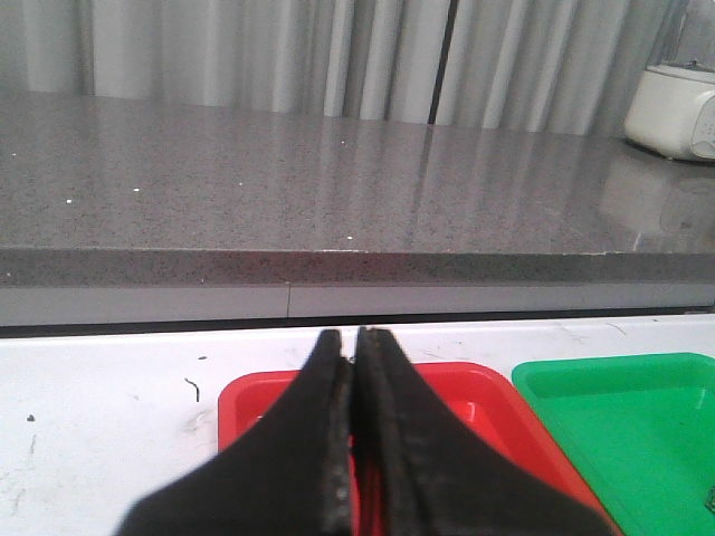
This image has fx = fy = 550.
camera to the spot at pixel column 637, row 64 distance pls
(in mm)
1307 millimeters
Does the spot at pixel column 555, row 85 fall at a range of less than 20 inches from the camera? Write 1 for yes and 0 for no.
0
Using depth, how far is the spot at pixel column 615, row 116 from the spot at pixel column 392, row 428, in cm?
147 centimeters
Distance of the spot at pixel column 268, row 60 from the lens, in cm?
111 centimeters
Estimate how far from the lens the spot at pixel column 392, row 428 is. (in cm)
8 centimeters
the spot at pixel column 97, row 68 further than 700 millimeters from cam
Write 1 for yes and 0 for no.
1
